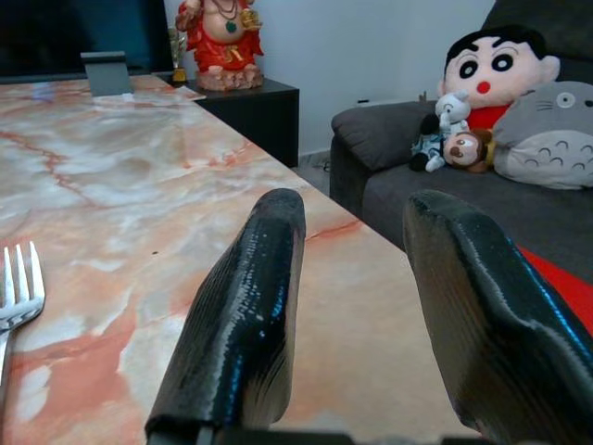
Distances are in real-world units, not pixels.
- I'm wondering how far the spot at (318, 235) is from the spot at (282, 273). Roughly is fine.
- approx. 20 centimetres
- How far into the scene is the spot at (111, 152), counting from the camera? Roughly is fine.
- approx. 41 centimetres
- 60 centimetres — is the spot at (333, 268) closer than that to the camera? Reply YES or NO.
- YES
